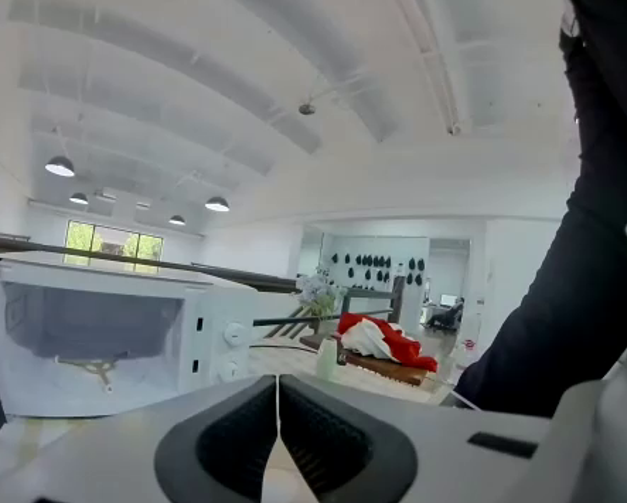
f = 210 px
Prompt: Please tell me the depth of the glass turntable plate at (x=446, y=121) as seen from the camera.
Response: Not in this picture.

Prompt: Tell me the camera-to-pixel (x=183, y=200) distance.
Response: 5.44 metres.

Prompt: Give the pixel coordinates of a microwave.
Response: (x=94, y=342)

